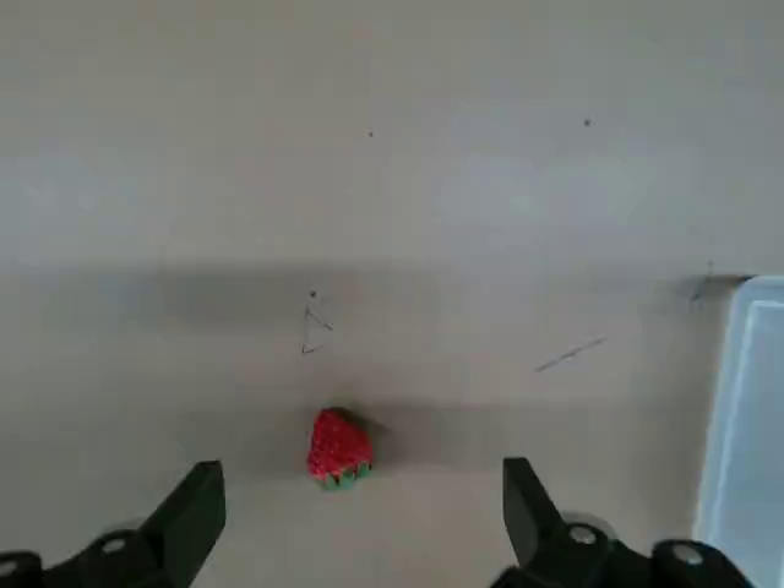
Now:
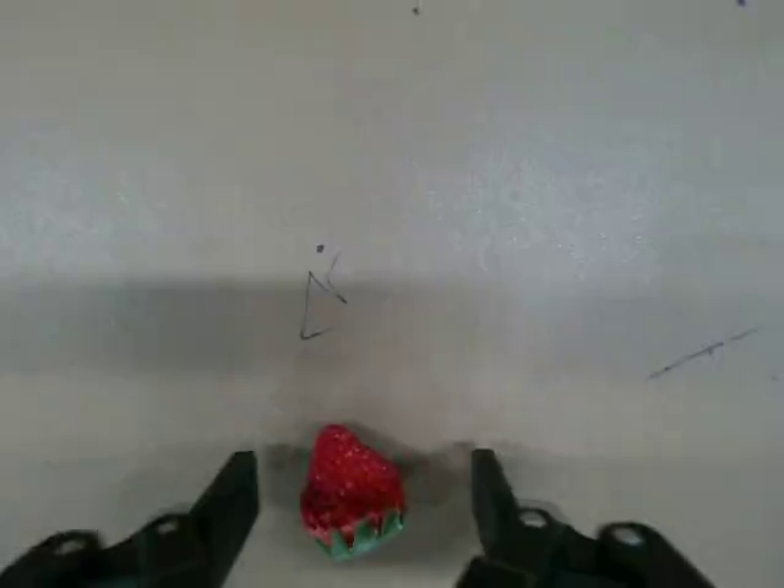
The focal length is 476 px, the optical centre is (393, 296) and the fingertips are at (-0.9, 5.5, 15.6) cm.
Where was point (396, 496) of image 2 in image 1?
[367, 454]
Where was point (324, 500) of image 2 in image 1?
[320, 456]
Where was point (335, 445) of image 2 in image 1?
[327, 423]
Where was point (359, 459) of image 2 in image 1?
[344, 432]
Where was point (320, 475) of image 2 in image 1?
[318, 441]
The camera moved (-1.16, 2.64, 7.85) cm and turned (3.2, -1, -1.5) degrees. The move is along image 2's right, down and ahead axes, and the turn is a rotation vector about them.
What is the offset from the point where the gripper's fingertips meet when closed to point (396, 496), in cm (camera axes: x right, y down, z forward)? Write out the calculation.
Match in image 1: (367, 454)
Lens distortion: small
Corrected for the turn = (367, 454) rotated by (-3.2, 1, 1.5) degrees = (370, 483)
Shift in x = 370 - 396 = -26 px
Pixels from centre = 370 - 393 = -23 px
Depth = (focal length * move right - pixels from centre * move ahead) / shift = (476 * (-1.16) - (-23) * 7.85) / (-26) = (-552.16 - (-180.55)) / (-26) = -371.61 / (-26) = 14.3 cm
Right of the camera = (x - centre x) * depth / focal length = (396 - 393) * 14.3 / 476 = 0.1 cm
Down from the camera = (y - centre y) * depth / focal length = (496 - 296) * 14.3 / 476 = 6.0 cm
Offset = (right, down, depth) - fingertips = (0.1, 6.0, 14.3) - (-0.9, 5.5, 15.6) = (1.0, 0.5, -1.3) cm
If I closed now, would that point be between the fingertips? yes
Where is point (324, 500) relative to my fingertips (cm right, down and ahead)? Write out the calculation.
Match in image 1: (320, 456)
Lens distortion: small
Corrected for the turn = (320, 456) rotated by (-3.2, 1, 1.5) degrees = (322, 484)
Shift in y = 484 - 500 = -16 px
Pixels from centre = 484 - 296 = 188 px
Depth = (focal length * move down - pixels from centre * move ahead) / shift = (476 * 2.64 - 188 * 7.85) / (-16) = (1256.64 - 1475.8) / (-16) = -219.16 / (-16) = 13.7 cm
Right of the camera = (x - centre x) * depth / focal length = (324 - 393) * 13.7 / 476 = -2.0 cm
Down from the camera = (y - centre y) * depth / focal length = (500 - 296) * 13.7 / 476 = 5.9 cm
Offset = (right, down, depth) - fingertips = (-2.0, 5.9, 13.7) - (-0.9, 5.5, 15.6) = (-1.1, 0.4, -1.9) cm
If I closed now, would that point be between the fingertips? yes
